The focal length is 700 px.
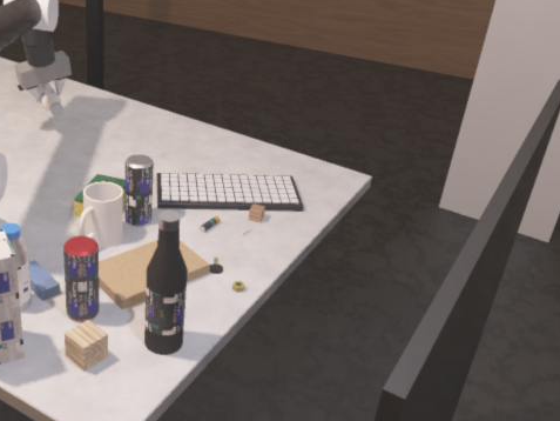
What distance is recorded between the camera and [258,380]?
1.901 meters

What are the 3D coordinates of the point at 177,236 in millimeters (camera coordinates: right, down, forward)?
(-144, 37, 976)

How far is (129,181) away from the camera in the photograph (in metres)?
1.296

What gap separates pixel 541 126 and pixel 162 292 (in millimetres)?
661

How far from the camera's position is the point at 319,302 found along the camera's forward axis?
2224mm

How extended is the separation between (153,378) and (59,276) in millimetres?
289

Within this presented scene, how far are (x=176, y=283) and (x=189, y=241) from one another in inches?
13.16

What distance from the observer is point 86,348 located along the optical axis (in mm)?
987

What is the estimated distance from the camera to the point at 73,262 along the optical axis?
1.032 m

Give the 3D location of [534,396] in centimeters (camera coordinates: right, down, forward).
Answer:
(67.9, 50.1, 200.0)

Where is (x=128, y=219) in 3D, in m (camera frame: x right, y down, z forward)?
(-0.294, 0.017, 1.340)

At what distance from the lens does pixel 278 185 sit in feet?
4.986

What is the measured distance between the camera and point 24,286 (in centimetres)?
107.6

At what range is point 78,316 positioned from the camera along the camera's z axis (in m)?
1.086

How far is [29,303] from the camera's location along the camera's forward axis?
43.56 inches

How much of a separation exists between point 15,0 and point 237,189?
22.95 inches
